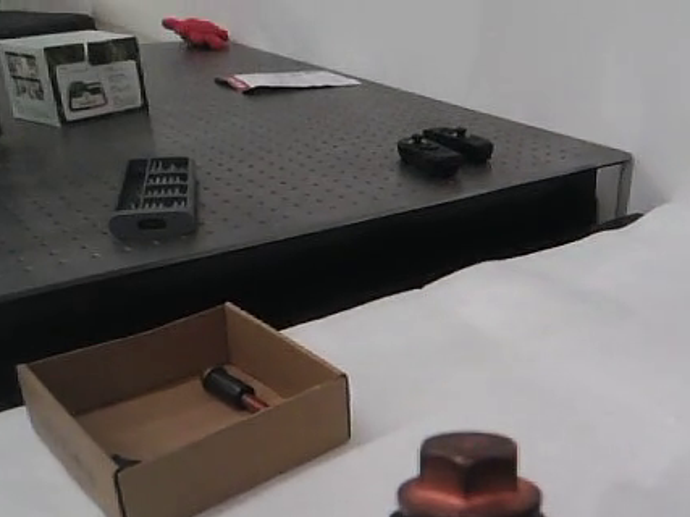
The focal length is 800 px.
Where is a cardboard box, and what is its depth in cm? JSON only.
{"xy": [122, 407], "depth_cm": 54.2}
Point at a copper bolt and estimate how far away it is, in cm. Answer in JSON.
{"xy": [469, 488], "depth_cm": 10.4}
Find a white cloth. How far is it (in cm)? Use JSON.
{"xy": [648, 356], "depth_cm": 63.7}
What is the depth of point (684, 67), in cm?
86.9
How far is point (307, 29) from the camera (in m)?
1.386
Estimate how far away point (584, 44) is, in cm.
95.9
